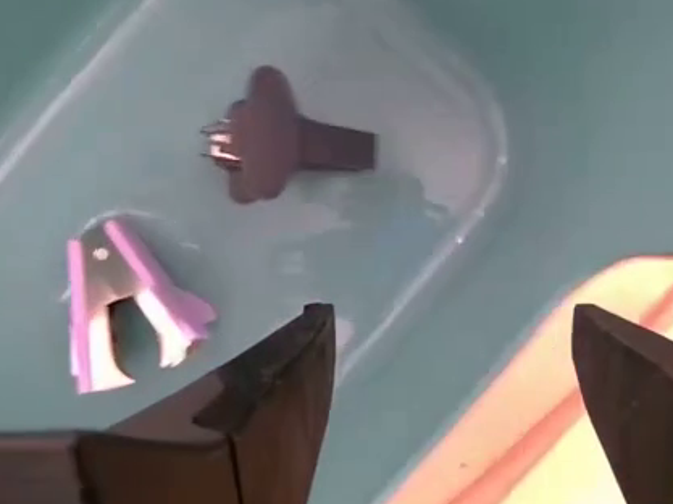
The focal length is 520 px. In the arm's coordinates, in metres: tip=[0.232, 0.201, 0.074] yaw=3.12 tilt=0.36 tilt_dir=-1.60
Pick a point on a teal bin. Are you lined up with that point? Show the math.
Teal bin: pixel (649, 91)
Spot straight below the gripper: (439, 295)
Offset right in the picture ≈ 0.042 m
Offset up in the picture ≈ 0.052 m
Picture right, in the arm's axes = (cos(yaw), sin(yaw)) = (cos(3.12), sin(3.12)) = (-1.000, 0.022)
Picture up, in the arm's axes = (-sin(yaw), cos(yaw)) = (-0.022, -1.000)
Move = offset right × picture right + offset up × picture up = 0.042 × (-1.000, 0.022) + 0.052 × (-0.022, -1.000) = (-0.043, -0.051) m
Target = tip + move = (0.232, 0.201) + (-0.043, -0.051) = (0.189, 0.150) m
Distance to move = √((-0.043)² + (-0.051)²) = 0.067 m
Lined up (within 0.02 m)? 0.067 ≥ 0.02, so no
